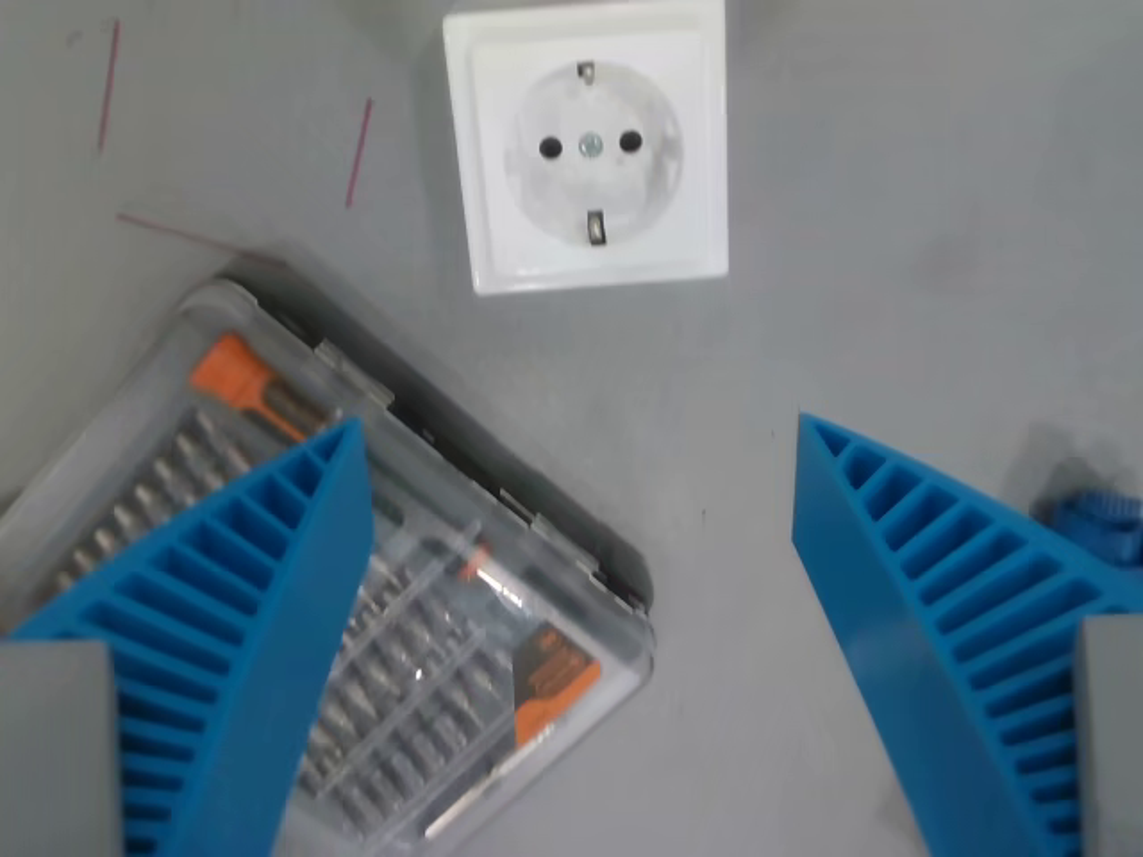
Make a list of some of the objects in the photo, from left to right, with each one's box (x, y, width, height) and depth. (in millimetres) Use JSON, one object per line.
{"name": "screwdriver bit set case", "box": [0, 280, 654, 577], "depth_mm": 324}
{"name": "white power socket", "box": [445, 0, 284, 295], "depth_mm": 255}
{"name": "blue plastic object", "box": [1052, 491, 91, 79], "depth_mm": 314}

